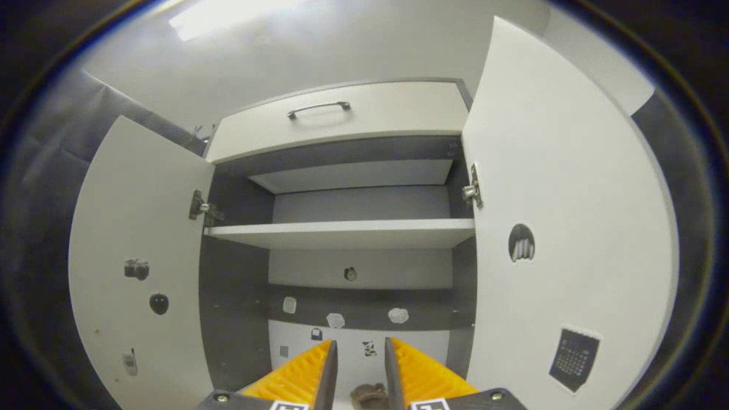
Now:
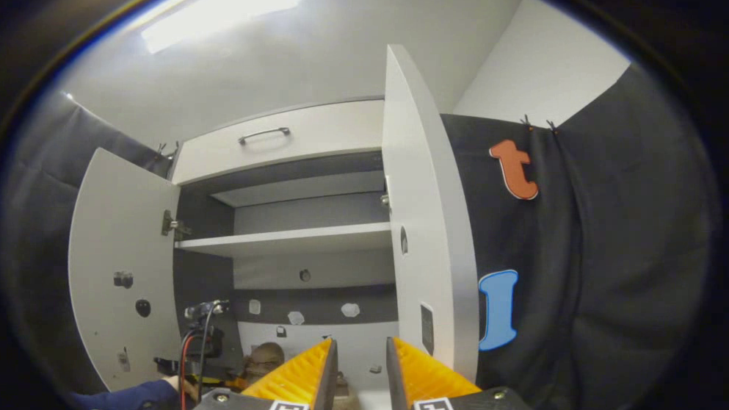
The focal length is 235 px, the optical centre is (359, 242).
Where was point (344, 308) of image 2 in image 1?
[392, 313]
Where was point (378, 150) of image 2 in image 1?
[457, 134]
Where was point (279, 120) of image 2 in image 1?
[336, 95]
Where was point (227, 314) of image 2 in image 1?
[258, 312]
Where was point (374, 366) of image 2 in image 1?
hidden
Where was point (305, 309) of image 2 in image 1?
[347, 311]
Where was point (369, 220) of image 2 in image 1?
[428, 216]
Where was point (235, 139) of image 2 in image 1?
[283, 113]
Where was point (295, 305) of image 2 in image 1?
[336, 306]
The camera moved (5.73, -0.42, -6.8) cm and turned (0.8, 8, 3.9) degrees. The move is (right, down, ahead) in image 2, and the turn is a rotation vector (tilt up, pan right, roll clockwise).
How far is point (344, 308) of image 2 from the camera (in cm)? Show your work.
In image 1: (392, 313)
Lens distortion: too large to triangulate
Depth ~ 61.4 cm
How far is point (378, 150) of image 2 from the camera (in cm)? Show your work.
In image 1: (457, 134)
Lens distortion: too large to triangulate
Depth ~ 39.6 cm
